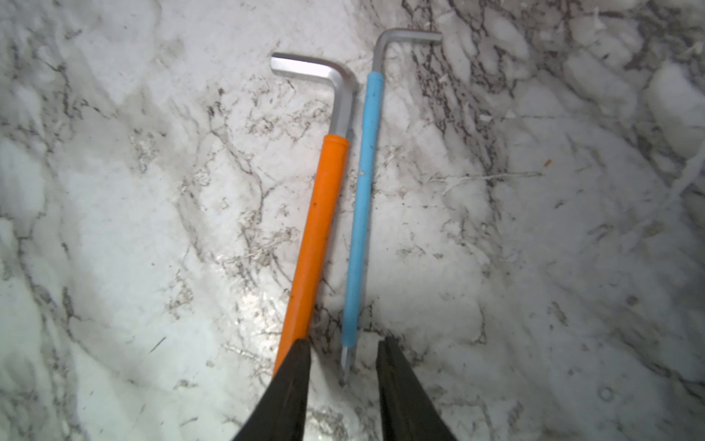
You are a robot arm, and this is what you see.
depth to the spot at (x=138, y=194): 0.12 m.
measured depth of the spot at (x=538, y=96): 0.11 m.
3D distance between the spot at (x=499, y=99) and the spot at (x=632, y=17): 0.06 m.
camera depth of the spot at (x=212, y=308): 0.11 m.
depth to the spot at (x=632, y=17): 0.10 m.
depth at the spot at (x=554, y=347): 0.10 m.
